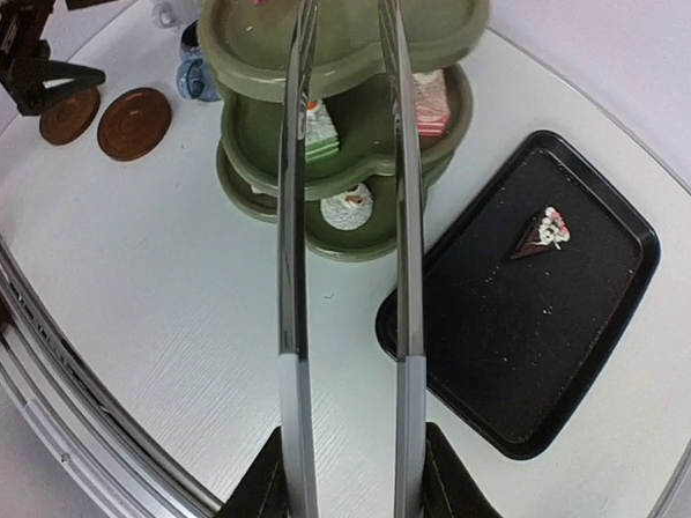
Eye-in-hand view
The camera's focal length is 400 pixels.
As seen from the camera, a string stretched from the gripper to the top tier would run in which direction, left or right?
Answer:
right
To measure how far the top tier is from the gripper, holding the tape's zero end at the top tier, which way would the tape run as seen from the camera, left or right?
Answer:
left
